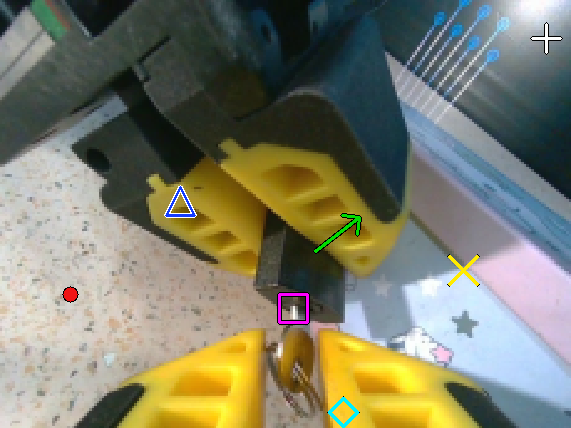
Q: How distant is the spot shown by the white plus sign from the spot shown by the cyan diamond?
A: 0.640 m.
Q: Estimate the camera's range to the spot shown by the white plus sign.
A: 0.497 m.
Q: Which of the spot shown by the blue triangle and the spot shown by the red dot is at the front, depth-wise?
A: The spot shown by the blue triangle.
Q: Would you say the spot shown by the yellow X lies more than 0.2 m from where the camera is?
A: No.
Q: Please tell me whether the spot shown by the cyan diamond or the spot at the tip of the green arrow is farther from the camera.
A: The spot at the tip of the green arrow.
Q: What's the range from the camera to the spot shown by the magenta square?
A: 0.093 m.
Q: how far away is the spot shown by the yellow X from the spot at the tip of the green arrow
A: 0.041 m.
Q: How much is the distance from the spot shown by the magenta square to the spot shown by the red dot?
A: 0.097 m.
